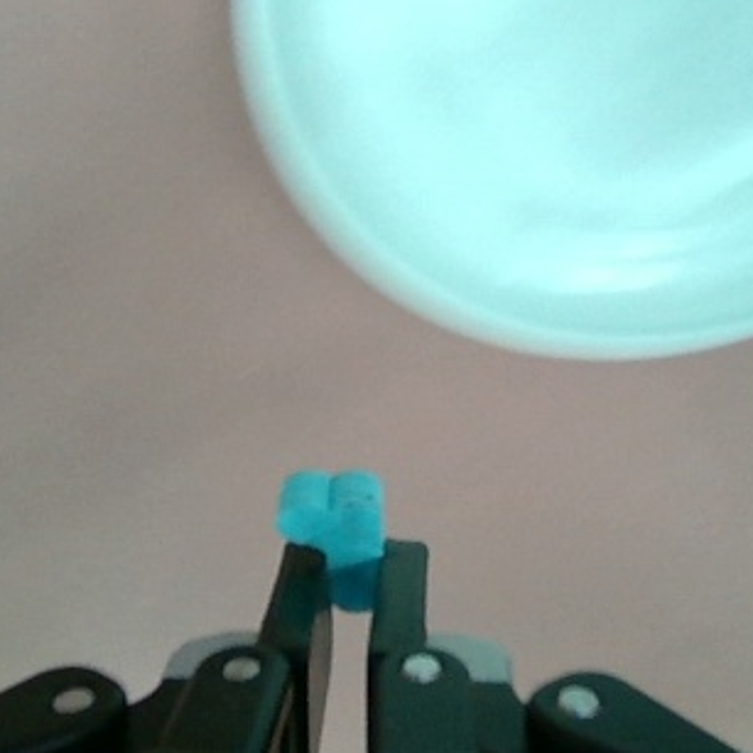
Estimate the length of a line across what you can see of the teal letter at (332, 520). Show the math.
Actual size ≈ 2.0 cm
Edges: (332, 474), (332, 602)
Size in pixels = 602 - 474 = 128 px
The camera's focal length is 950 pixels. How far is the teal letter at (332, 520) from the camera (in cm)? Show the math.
Depth = focal length * actual size / size in pixels = 950 * 2.0 / 128 = 14.8 cm
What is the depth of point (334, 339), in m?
0.296
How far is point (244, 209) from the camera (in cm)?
26.5
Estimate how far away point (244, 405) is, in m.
0.311
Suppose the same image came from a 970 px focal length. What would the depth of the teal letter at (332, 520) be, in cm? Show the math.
Depth = focal length * actual size / size in pixels = 970 * 2.0 / 128 = 15.2 cm
